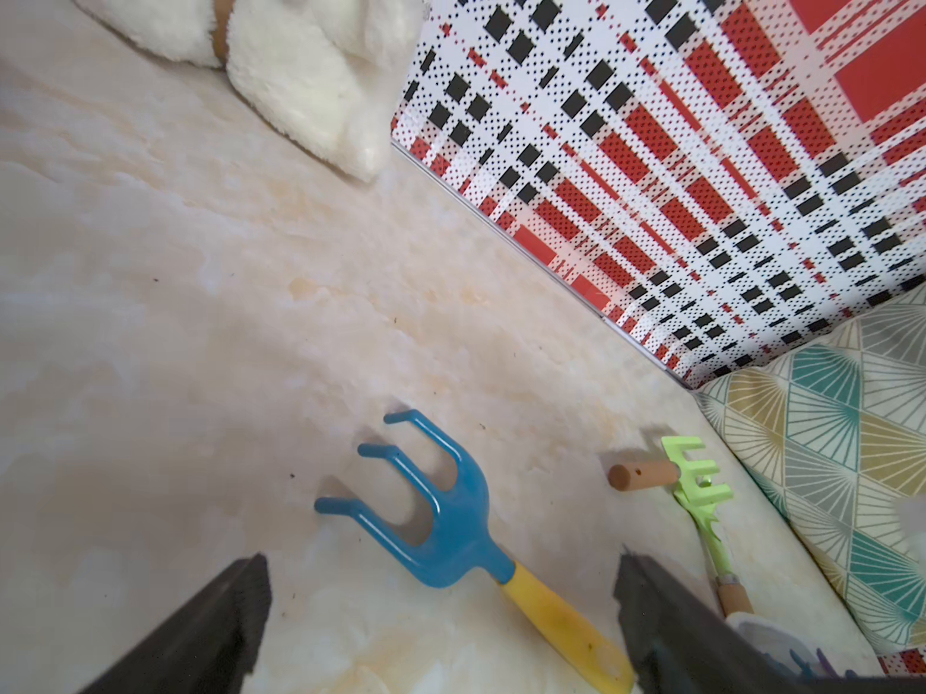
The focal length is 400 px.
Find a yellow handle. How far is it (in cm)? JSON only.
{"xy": [602, 663], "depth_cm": 23.1}
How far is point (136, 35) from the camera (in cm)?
25.0
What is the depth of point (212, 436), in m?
0.188
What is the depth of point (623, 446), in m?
0.413
